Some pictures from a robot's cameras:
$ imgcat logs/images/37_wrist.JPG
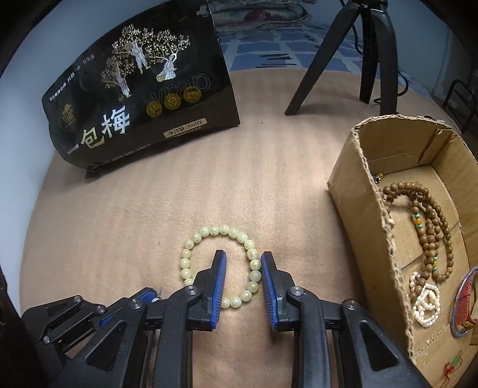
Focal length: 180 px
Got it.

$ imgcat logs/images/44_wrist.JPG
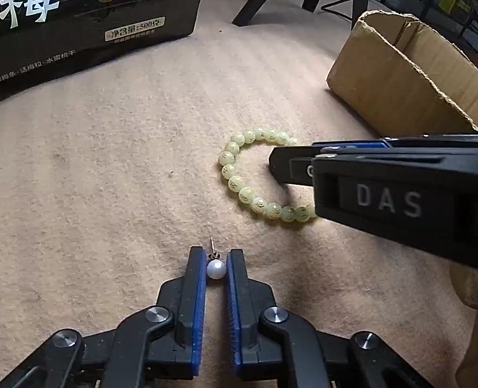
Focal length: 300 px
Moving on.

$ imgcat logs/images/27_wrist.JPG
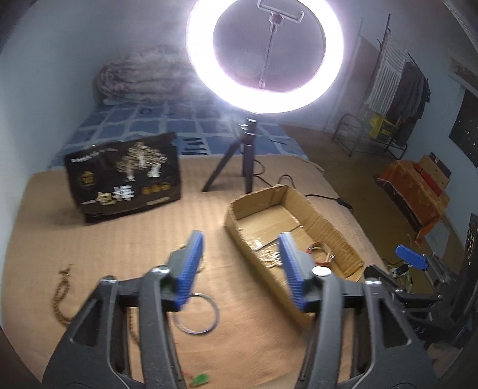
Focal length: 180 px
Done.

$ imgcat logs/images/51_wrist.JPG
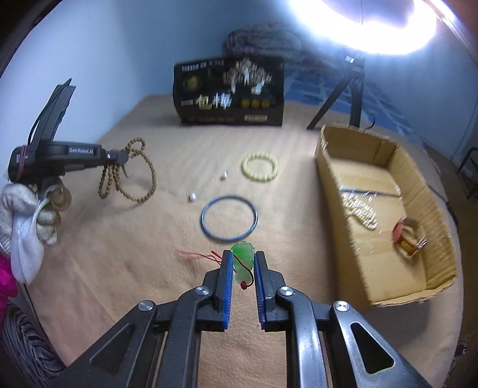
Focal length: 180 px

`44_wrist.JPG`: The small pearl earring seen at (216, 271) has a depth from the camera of 117 mm.
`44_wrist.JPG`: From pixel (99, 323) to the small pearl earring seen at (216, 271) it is 52 mm.
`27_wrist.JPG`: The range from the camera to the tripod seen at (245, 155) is 367 mm.
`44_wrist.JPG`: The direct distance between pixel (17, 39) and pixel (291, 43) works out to 223 mm.
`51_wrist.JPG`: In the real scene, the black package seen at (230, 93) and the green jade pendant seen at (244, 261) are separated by 336 mm, point to point.
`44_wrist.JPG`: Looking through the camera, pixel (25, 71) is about 140 mm away.
